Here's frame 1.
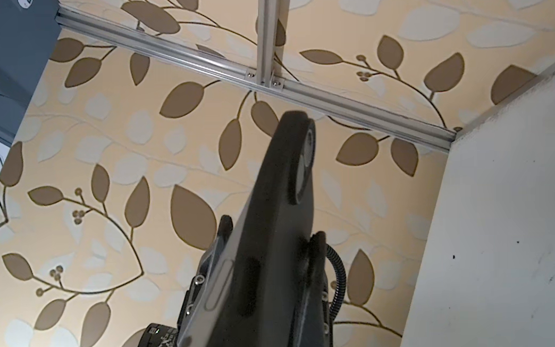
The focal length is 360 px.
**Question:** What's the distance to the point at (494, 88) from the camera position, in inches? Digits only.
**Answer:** 26.6

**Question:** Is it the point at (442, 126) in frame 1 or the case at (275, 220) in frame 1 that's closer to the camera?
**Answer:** case at (275, 220) in frame 1

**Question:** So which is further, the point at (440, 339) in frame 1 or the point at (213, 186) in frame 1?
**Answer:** point at (213, 186) in frame 1

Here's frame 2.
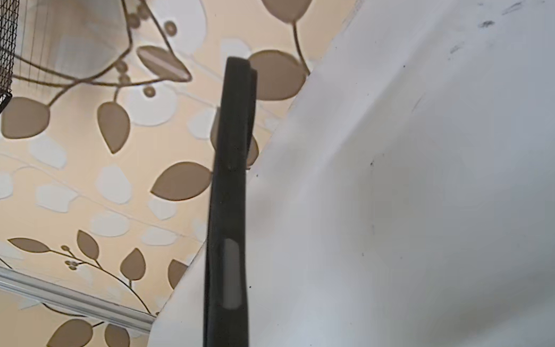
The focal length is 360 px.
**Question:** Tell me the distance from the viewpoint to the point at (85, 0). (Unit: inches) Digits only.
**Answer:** 17.4

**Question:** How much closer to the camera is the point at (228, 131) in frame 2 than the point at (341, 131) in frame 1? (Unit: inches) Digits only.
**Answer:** 29.3

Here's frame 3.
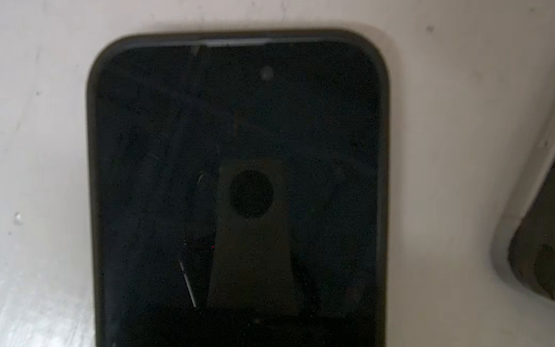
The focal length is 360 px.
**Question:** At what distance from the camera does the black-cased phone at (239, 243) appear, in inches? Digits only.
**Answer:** 3.5

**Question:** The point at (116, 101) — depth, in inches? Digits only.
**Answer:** 3.4

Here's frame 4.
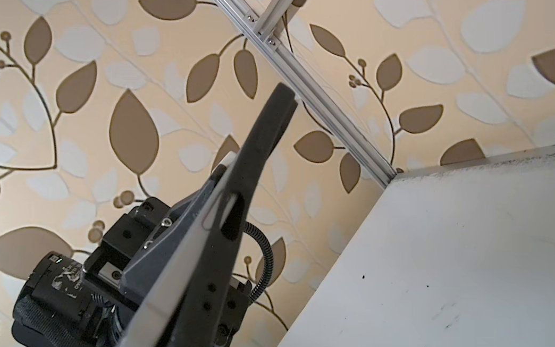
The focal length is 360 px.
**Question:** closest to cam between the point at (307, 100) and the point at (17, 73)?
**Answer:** point at (17, 73)

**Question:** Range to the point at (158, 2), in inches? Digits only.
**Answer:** 29.8

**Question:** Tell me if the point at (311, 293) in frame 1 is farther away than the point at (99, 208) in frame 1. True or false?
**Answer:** false

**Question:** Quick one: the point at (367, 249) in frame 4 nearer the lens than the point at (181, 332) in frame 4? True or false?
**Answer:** false

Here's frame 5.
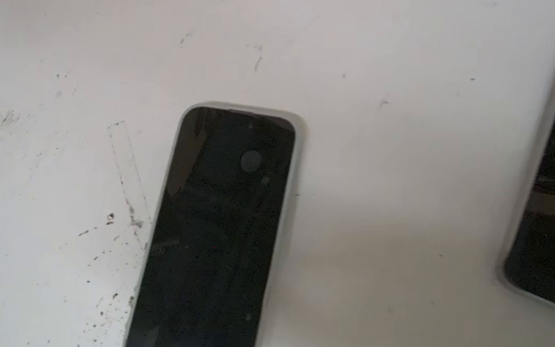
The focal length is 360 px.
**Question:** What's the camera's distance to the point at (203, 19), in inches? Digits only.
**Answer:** 10.1

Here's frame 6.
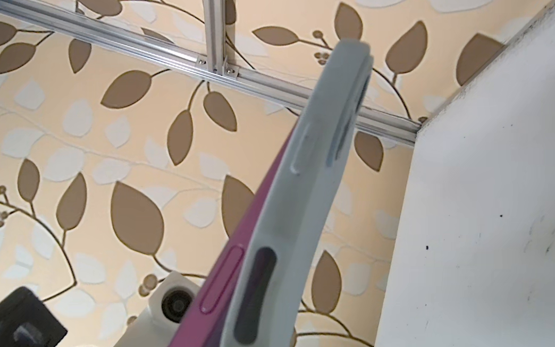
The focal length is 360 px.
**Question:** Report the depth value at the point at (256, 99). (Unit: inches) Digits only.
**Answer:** 31.3

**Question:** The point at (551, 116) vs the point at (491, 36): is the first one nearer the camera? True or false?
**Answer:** true

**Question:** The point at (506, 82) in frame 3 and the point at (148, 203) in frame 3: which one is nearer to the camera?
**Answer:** point at (148, 203) in frame 3

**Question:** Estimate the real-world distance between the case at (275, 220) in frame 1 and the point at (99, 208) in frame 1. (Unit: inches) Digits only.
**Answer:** 30.9

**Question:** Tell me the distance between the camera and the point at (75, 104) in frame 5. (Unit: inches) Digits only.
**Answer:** 9.4

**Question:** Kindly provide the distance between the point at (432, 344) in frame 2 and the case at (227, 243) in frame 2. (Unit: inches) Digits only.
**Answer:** 4.9

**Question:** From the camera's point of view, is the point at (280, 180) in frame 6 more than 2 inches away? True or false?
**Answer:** true

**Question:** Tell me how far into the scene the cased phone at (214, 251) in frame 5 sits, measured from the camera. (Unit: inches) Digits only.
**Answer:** 7.6

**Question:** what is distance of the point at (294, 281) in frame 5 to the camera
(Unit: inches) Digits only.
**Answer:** 7.7

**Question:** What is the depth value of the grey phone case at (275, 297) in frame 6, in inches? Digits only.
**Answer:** 2.9

